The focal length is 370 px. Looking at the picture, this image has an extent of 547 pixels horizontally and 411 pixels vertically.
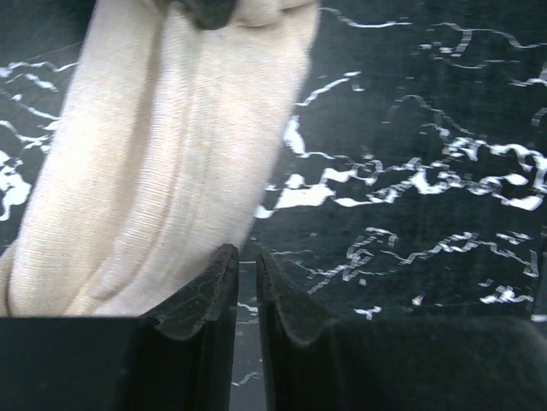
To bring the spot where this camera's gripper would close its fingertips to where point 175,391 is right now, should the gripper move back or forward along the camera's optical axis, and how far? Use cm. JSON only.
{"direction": "back", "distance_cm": 9.7}

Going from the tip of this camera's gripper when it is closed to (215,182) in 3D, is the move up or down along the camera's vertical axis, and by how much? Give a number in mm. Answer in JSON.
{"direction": "up", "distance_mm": 29}

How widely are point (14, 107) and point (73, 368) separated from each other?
0.155 metres

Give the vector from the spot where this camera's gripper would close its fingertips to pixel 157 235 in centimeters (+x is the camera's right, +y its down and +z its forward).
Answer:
(-3.6, -0.7, 0.1)

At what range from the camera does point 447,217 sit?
22.8 centimetres

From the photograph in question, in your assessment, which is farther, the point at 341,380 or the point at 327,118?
the point at 327,118

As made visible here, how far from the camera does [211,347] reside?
7.0 cm

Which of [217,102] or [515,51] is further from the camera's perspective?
[515,51]

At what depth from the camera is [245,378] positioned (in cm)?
20.1

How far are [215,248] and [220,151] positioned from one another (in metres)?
0.045

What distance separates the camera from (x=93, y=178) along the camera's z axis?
5.73 inches

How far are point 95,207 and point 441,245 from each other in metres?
0.195

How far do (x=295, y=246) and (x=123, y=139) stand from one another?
0.100m

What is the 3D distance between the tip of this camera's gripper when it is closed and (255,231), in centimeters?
4.0

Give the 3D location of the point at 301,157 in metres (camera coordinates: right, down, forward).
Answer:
(0.014, -0.024, 0.190)

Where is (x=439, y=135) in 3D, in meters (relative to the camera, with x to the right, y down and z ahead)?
(0.094, -0.040, 0.216)

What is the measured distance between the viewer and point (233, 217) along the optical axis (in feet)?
0.549

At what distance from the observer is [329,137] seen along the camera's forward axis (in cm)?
19.3

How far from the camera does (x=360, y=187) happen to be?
0.671 ft

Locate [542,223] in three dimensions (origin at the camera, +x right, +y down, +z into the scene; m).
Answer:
(0.180, 0.012, 0.256)

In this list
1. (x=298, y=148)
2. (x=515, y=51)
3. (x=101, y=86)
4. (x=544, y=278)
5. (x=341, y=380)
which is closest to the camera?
(x=341, y=380)

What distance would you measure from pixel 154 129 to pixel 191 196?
0.099 ft

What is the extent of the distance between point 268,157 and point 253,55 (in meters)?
0.043

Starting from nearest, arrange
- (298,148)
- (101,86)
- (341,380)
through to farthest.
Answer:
(341,380) < (101,86) < (298,148)

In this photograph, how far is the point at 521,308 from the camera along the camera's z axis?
26.5cm

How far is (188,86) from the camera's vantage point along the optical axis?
5.60 inches

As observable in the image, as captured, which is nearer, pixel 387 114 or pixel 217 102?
pixel 217 102
